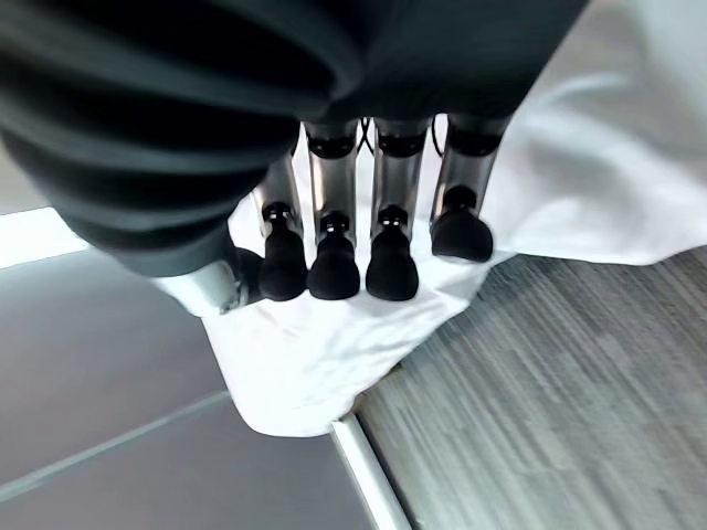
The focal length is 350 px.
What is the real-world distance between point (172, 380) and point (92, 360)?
0.830ft

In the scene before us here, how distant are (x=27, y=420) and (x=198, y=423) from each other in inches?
17.92

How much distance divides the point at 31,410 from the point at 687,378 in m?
1.518

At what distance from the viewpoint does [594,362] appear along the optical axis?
0.675m

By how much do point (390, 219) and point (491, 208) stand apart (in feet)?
0.812

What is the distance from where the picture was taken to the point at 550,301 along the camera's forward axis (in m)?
0.724

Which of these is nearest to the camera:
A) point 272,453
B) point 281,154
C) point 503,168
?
point 281,154

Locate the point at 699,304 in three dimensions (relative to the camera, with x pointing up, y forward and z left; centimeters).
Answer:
(-3.4, 53.2, -55.9)

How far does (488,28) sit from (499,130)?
0.136ft

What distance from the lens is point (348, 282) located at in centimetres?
11.6

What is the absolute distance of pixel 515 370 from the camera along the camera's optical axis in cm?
79.4

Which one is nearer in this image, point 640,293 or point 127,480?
point 640,293

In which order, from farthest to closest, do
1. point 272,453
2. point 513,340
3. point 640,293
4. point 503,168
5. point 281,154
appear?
point 272,453 → point 513,340 → point 640,293 → point 503,168 → point 281,154

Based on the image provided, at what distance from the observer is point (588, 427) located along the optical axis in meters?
0.694

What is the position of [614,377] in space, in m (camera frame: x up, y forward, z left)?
(-0.178, 0.652, -0.519)

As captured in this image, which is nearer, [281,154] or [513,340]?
[281,154]

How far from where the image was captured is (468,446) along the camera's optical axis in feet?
2.958

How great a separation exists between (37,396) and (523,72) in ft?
4.467

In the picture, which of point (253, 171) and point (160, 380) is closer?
point (253, 171)

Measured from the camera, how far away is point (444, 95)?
0.267 feet

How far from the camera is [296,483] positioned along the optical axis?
3.362 feet

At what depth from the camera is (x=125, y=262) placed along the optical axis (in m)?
0.079

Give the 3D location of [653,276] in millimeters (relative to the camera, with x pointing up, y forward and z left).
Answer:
(9, 578, -525)
